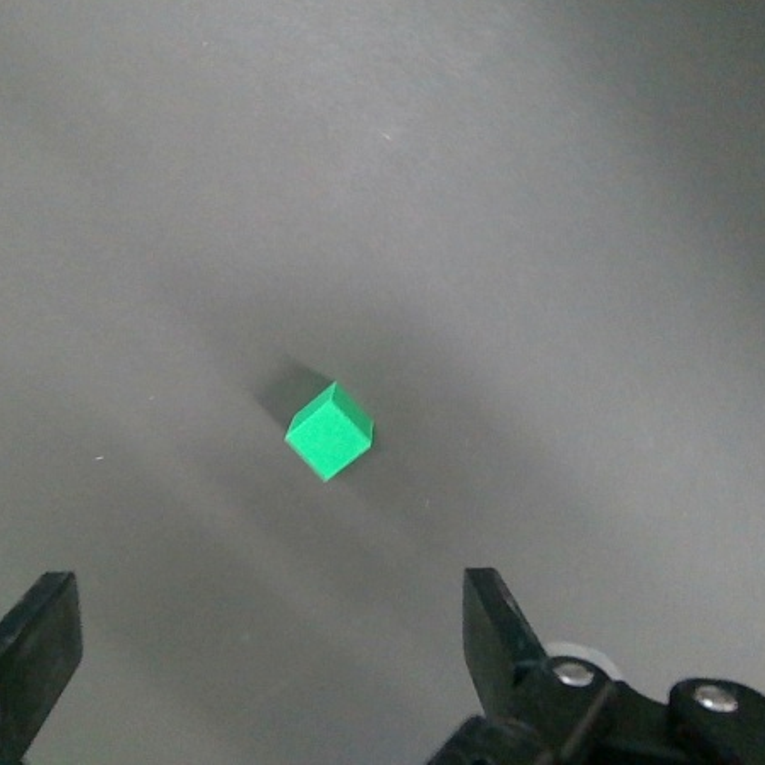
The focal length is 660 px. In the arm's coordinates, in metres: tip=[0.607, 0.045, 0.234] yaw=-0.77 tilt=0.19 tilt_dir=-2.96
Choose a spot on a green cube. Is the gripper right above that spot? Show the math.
Green cube: pixel (330, 432)
Spot straight below the gripper: (342, 372)
Gap right in the picture ≈ -0.004 m
Gap up in the picture ≈ -0.026 m
Picture right, in the arm's axes = (cos(yaw), sin(yaw)) = (cos(-0.77), sin(-0.77)) = (0.718, -0.696)
Picture up, in the arm's axes = (-sin(yaw), cos(yaw)) = (0.696, 0.718)
Move = gap right · picture right + gap up · picture up = -0.004 · (0.718, -0.696) + (-0.026) · (0.696, 0.718) = (-0.021, -0.016) m
Target = tip + move = (0.607, 0.045) + (-0.021, -0.016) = (0.586, 0.029) m
Distance to move = √((-0.021)² + (-0.016)²) = 0.026 m
Lined up (within 0.02 m)? 0.026 ≥ 0.02, so no
